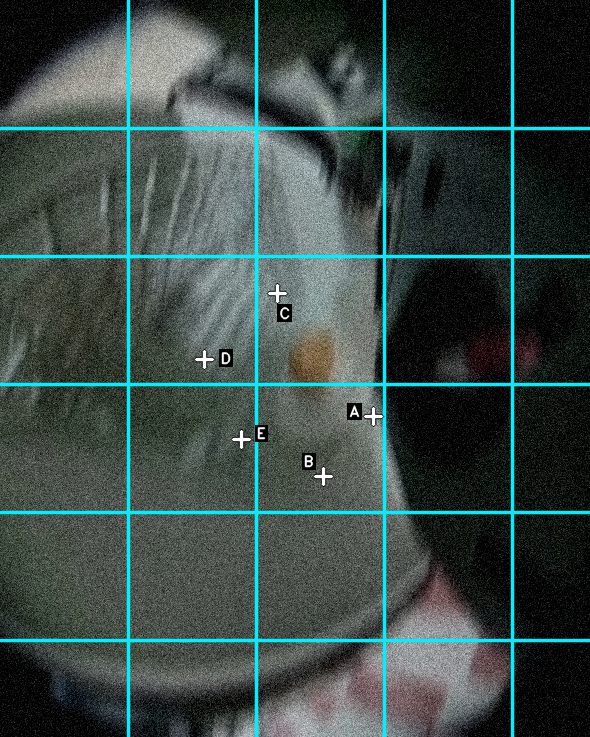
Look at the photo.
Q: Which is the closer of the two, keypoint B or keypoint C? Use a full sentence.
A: Looking at keypoint B and keypoint C, the camera sits closer to keypoint B.
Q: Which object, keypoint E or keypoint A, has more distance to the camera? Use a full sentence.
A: Comparing keypoint E with keypoint A, the object at greater depth is keypoint E.
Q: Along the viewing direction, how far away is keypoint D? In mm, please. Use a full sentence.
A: The distance from the camera to keypoint D comes out to 221 mm.
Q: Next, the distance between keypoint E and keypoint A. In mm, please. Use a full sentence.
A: Keypoint A lies at a distance from keypoint E of about 174 mm.
